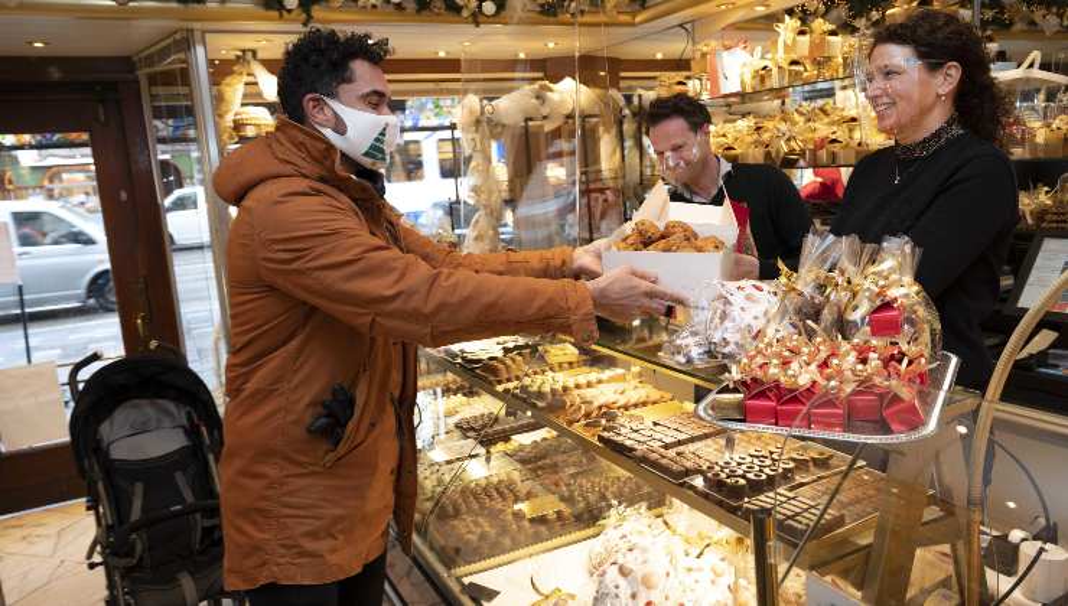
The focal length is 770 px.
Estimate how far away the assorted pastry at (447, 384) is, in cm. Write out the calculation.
Opposite edges: (418, 384), (476, 391)
True span ≈ 27.0 cm
Span in the image = √((476 - 418)² + (391 - 384)²) = 58 px
Distance = focal length · true span / span in the image = 770 · 27.0 / 58 = 358.4 cm
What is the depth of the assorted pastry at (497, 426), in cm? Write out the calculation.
Opposite edges: (454, 427), (542, 427)
True span ≈ 34.6 cm
Span in the image = 542 - 454 = 88 px
Distance = focal length · true span / span in the image = 770 · 34.6 / 88 = 302.8 cm
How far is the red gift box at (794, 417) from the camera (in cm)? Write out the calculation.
Opposite edges: (776, 416), (808, 416)
True span ≈ 4.8 cm
Span in the image = 808 - 776 = 32 px
Distance = focal length · true span / span in the image = 770 · 4.8 / 32 = 115.5 cm
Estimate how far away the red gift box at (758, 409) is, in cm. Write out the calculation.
Opposite edges: (763, 388), (763, 425)
True span ≈ 5.6 cm
Span in the image = 425 - 388 = 37 px
Distance = focal length · true span / span in the image = 770 · 5.6 / 37 = 116.5 cm
